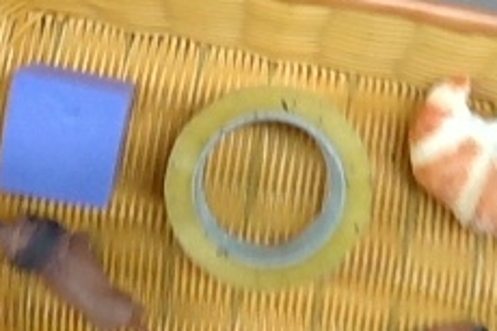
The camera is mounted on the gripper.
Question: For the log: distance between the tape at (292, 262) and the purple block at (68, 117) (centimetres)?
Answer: 14.1 centimetres

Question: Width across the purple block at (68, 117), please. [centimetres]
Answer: 6.0 centimetres

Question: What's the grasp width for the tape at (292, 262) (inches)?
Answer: 4.3 inches

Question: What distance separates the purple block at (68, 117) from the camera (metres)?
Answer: 0.425 metres

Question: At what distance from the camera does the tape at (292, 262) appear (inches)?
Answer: 17.9 inches

